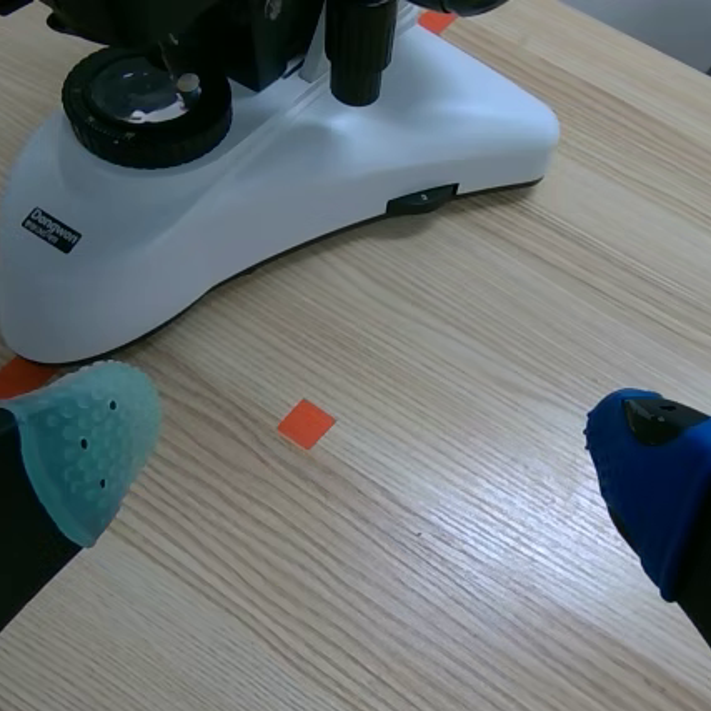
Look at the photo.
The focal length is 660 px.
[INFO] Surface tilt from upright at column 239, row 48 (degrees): 15
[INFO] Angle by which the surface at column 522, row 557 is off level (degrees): 0
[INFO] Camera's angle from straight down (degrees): 31
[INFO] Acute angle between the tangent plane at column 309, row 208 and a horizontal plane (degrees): 87
